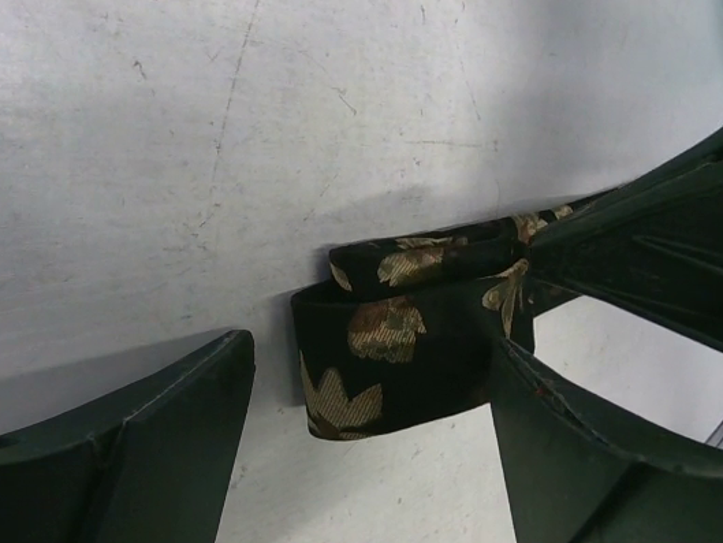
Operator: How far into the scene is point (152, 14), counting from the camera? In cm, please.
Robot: Depth: 12.5 cm.
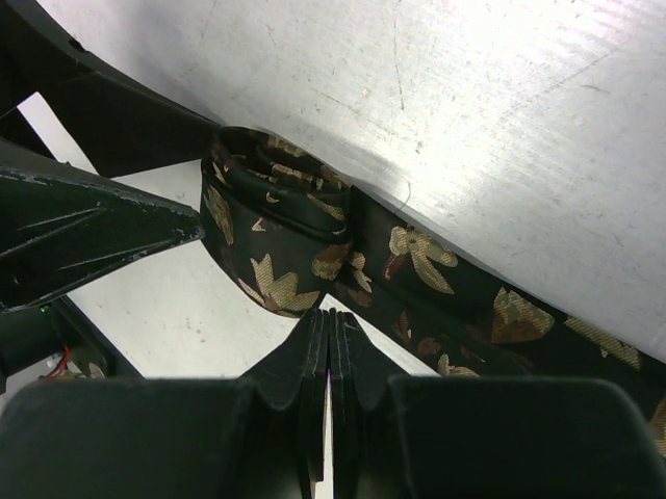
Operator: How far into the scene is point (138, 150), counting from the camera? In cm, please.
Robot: Depth: 21.0 cm.
